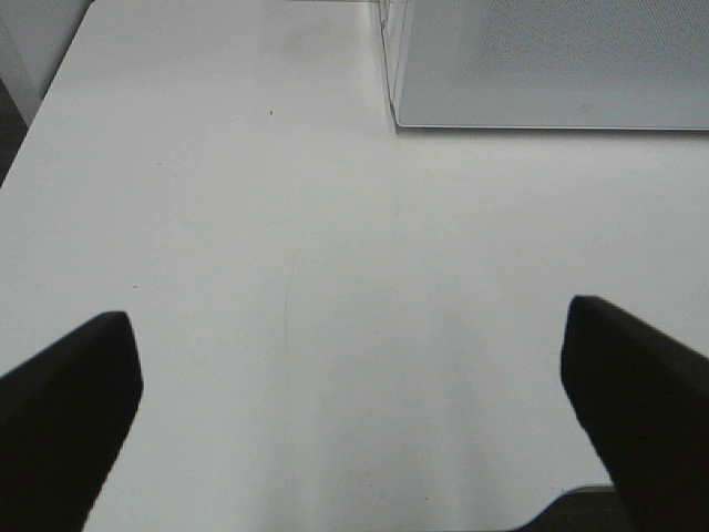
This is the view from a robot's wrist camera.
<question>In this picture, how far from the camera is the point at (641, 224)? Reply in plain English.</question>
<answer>From the lens, the point at (641, 224) is about 485 mm away.</answer>
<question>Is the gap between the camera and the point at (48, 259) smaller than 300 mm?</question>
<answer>No</answer>
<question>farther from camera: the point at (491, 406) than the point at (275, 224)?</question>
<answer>No</answer>
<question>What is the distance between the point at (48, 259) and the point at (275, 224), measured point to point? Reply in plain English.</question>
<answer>The Euclidean distance from the point at (48, 259) to the point at (275, 224) measures 179 mm.</answer>
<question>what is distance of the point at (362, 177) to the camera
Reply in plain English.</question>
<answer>The camera is separated from the point at (362, 177) by 506 mm.</answer>
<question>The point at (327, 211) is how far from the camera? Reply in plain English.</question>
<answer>The point at (327, 211) sits 479 mm from the camera.</answer>
